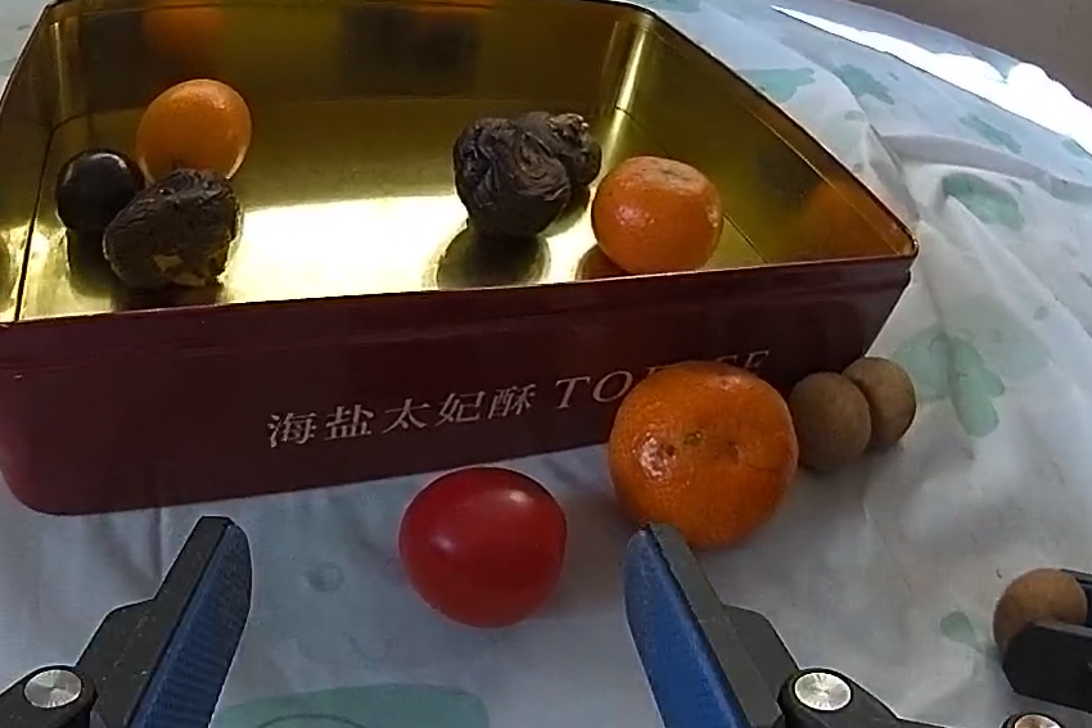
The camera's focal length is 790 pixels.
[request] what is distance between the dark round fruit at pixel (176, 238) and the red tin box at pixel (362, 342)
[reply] about 7.3 cm
